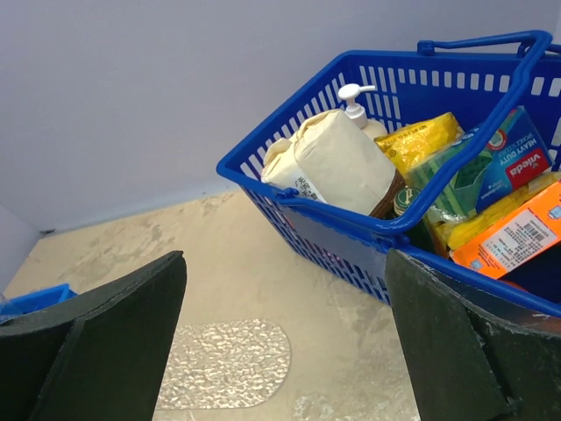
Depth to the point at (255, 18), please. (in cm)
around 52.2 cm
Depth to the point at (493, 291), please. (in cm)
around 21.2 cm
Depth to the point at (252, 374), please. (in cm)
around 44.6 cm
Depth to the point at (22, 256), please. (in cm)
around 87.4 cm
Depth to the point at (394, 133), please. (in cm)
around 44.2 cm
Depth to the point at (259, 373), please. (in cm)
around 44.3 cm
